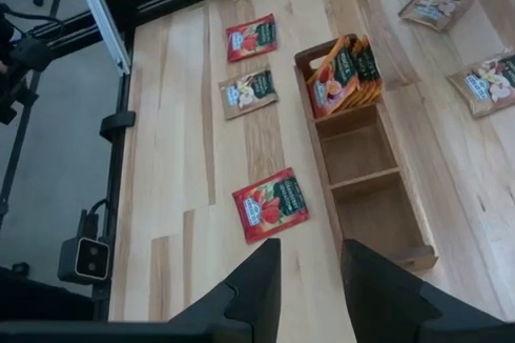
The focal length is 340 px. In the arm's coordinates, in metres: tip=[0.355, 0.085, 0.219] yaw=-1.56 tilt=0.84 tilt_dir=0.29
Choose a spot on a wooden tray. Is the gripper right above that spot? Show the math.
Wooden tray: pixel (367, 199)
Spot straight below the gripper: (364, 315)
Error right in the picture ≈ 0.015 m
Error up in the picture ≈ 0.108 m
Picture right, in the arm's axes = (cos(yaw), sin(yaw)) = (cos(-1.56), sin(-1.56)) = (0.011, -1.000)
Picture up, in the arm's axes = (-sin(yaw), cos(yaw)) = (1.000, 0.011)
Move = error right × picture right + error up × picture up = 0.015 × (0.011, -1.000) + 0.108 × (1.000, 0.011) = (0.108, -0.014) m
New position = tip + move = (0.355, 0.085) + (0.108, -0.014) = (0.463, 0.071) m
Distance to move = √(0.108² + (-0.014)²) = 0.109 m
Lined up (within 0.02 m)? 0.109 ≥ 0.02, so no
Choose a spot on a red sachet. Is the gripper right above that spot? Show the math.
Red sachet: pixel (269, 201)
Spot straight below the gripper: (364, 315)
Error right in the picture ≈ -0.090 m
Error up in the picture ≈ 0.121 m
Picture right, in the arm's axes = (cos(yaw), sin(yaw)) = (cos(-1.56), sin(-1.56)) = (0.011, -1.000)
Picture up, in the arm's axes = (-sin(yaw), cos(yaw)) = (1.000, 0.011)
Move = error right × picture right + error up × picture up = -0.090 × (0.011, -1.000) + 0.121 × (1.000, 0.011) = (0.120, 0.091) m
New position = tip + move = (0.355, 0.085) + (0.120, 0.091) = (0.475, 0.176) m
Distance to move = √(0.120² + 0.091²) = 0.151 m
Lined up (within 0.02 m)? 0.151 ≥ 0.02, so no
